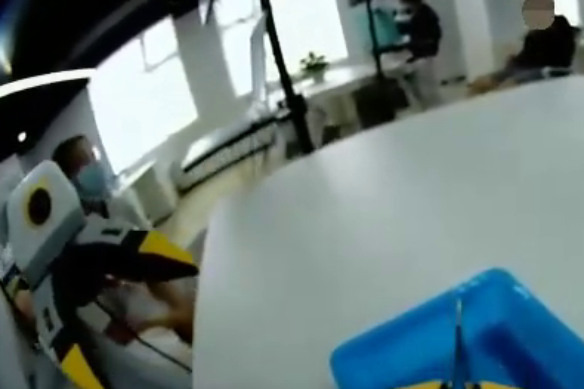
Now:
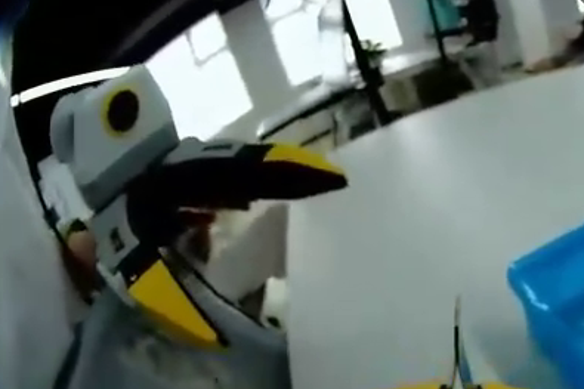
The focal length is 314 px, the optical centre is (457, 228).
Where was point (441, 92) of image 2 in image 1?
[380, 106]
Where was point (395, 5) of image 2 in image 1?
[342, 16]
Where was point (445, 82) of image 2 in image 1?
[383, 98]
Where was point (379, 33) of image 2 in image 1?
[323, 45]
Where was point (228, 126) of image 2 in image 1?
[173, 136]
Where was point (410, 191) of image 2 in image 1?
[303, 238]
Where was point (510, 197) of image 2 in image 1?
[387, 251]
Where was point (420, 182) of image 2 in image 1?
[313, 229]
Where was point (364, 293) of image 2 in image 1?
[250, 345]
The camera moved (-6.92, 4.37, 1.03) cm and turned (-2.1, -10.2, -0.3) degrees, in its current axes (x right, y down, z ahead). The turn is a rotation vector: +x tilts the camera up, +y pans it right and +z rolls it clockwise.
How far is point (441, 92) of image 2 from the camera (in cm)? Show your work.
Same point in image 1: (380, 106)
Lens distortion: too large to triangulate
Estimated depth: about 219.3 cm
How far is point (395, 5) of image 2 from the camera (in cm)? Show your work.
Same point in image 1: (342, 16)
Lens distortion: too large to triangulate
Estimated depth: about 301.8 cm
